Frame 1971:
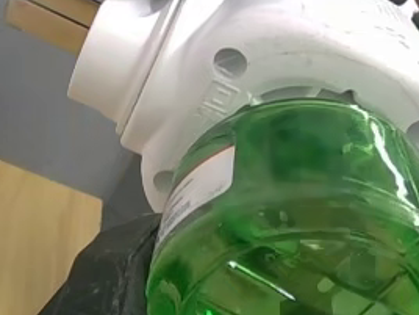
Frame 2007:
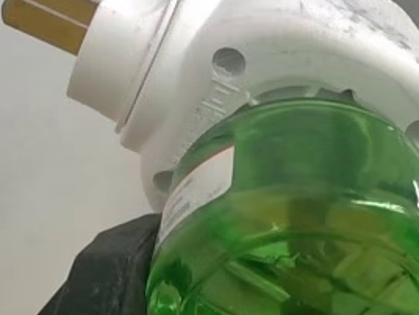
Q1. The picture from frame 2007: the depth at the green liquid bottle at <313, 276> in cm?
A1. About 7.7 cm

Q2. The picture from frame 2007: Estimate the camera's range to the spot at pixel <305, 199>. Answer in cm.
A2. About 7.3 cm

